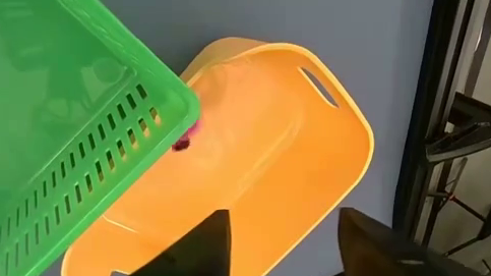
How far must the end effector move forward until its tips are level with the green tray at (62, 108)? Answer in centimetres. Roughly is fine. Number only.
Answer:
7
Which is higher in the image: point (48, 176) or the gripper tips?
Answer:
point (48, 176)
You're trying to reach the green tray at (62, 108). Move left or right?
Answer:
left
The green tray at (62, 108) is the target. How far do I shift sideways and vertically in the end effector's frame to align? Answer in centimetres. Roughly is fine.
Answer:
left 10 / up 3
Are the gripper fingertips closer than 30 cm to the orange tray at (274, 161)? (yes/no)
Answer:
yes
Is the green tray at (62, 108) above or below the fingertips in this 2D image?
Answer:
above
